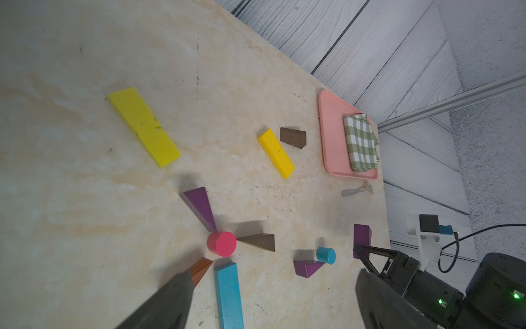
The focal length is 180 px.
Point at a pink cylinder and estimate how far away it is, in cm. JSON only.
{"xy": [222, 242], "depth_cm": 23.9}
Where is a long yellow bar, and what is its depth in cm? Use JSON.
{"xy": [126, 101], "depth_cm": 20.9}
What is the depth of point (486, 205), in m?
0.54
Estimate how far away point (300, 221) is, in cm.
38.3
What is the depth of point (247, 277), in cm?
28.7
